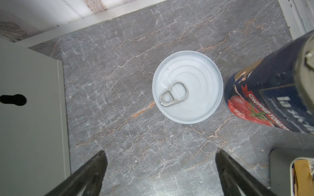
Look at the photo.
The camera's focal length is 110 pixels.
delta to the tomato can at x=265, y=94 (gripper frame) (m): right 0.091, up 0.044, forward 0.023
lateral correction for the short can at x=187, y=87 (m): right 0.033
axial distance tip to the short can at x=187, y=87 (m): 0.057
